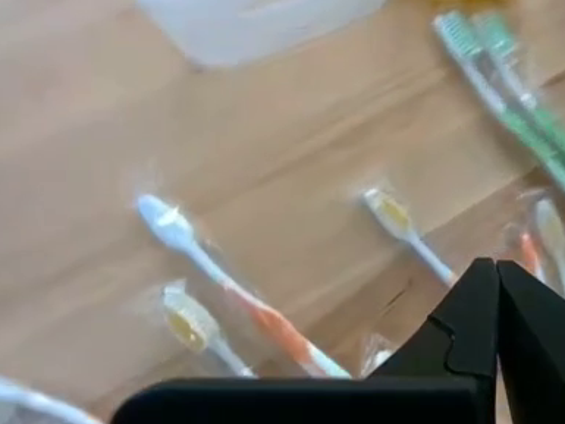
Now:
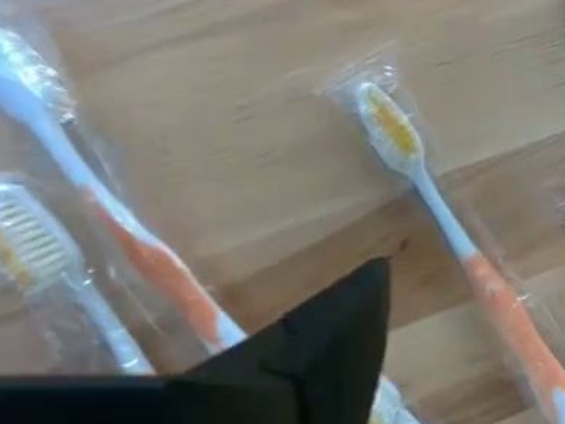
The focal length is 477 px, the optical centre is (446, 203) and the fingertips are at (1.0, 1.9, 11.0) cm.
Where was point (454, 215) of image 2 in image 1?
[437, 258]
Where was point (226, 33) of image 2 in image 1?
[283, 175]
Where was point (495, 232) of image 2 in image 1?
[463, 263]
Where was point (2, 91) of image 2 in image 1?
[168, 236]
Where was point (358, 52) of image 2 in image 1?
[360, 172]
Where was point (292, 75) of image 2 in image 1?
[325, 193]
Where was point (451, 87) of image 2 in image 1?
[420, 182]
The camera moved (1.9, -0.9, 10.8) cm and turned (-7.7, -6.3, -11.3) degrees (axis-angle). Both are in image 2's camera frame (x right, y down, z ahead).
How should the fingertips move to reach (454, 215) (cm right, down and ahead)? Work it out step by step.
Match in image 1: (437, 258)
Lens distortion: small
With the camera's turn undone = (437, 258) rotated by (7.7, 6.3, 11.3) degrees = (485, 196)
Disparity in x = 485 − 454 = 31 px
Pixels from centre = 485 − 446 = 39 px
Depth = (focal length × move right − pixels from centre × move ahead) / disparity = (477 × 1.9 − 39 × 10.8) / 31 = (906.3 − 421.2) / 31 = 485.1 / 31 = 15.6 cm
Right of the camera = (x − centre x) × depth / focal length = (454 − 446) × 15.6 / 477 = 0.3 cm
Down from the camera = (y − centre y) × depth / focal length = (215 − 203) × 15.6 / 477 = 0.4 cm
From the fingertips = (right, down, depth) − fingertips = (0.3, 0.4, 15.6) − (1.0, 1.9, 11.0) = (-0.7, -1.5, 4.6) cm
Would closing now pinch that exact spot? no
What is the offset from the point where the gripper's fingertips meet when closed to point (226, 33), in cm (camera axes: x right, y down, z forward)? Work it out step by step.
Match in image 1: (283, 175)
Lens distortion: small
With the camera's turn undone = (283, 175) rotated by (7.7, 6.3, 11.3) degrees = (351, 86)
Disparity in x = 351 − 226 = 125 px
Pixels from centre = 351 − 446 = -95 px
Depth = (focal length × move right − pixels from centre × move ahead) / disparity = (477 × 1.9 − (-95) × 10.8) / 125 = (906.3 − (-1026)) / 125 = 1932.3 / 125 = 15.5 cm
Right of the camera = (x − centre x) × depth / focal length = (226 − 446) × 15.5 / 477 = -7.1 cm
Down from the camera = (y − centre y) × depth / focal length = (33 − 203) × 15.5 / 477 = -5.5 cm
From the fingertips = (right, down, depth) − fingertips = (-7.1, -5.5, 15.5) − (1.0, 1.9, 11.0) = (-8.1, -7.4, 4.5) cm
Would closing now pinch that exact spot? no
